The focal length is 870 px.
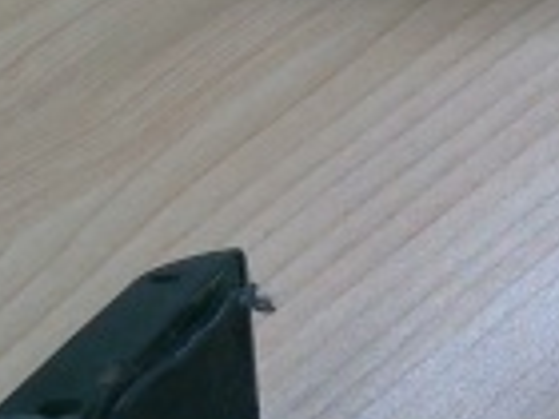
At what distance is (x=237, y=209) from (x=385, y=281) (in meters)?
0.03

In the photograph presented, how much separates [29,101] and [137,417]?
141 mm

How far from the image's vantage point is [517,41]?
0.18m

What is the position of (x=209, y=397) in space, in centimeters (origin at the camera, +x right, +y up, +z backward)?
(-0.6, -1.8, -8.8)

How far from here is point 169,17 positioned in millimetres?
210

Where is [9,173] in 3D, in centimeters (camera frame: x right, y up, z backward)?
(-5.2, 0.7, -19.1)

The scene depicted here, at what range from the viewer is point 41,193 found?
7.27 inches

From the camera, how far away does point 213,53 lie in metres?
0.20

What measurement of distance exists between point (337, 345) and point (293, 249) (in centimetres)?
2.2

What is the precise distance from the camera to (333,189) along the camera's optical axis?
16.5 centimetres

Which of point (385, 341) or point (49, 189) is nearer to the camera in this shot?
point (385, 341)

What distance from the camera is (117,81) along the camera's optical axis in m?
0.20

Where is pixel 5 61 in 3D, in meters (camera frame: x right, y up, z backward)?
(-0.059, 0.033, -0.214)

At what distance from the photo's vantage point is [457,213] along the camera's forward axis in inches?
6.05

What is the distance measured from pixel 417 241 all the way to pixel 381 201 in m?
0.01

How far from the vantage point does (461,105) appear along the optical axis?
0.555ft

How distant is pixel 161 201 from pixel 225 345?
3.43 inches

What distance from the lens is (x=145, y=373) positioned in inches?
3.05

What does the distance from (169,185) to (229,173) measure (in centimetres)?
1.2
